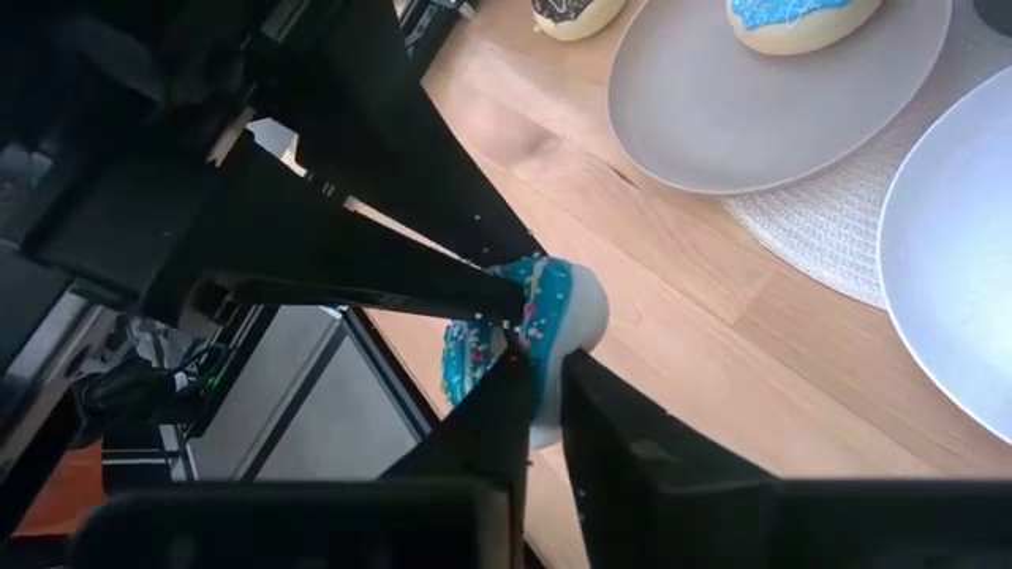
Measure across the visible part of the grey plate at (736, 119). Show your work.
Actual span: about 17.4 cm
Edge pixels: (609, 97), (911, 97)
Span in the image = 911 - 609 = 302 px
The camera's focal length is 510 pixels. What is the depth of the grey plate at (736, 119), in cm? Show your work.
Distance = focal length * actual span / span in the image = 510 * 17.4 / 302 = 29.4 cm
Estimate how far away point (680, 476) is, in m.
0.054
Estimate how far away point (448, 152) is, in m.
0.114
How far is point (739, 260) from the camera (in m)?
0.300
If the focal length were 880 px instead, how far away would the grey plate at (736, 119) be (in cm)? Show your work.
Distance = focal length * actual span / span in the image = 880 * 17.4 / 302 = 50.7 cm
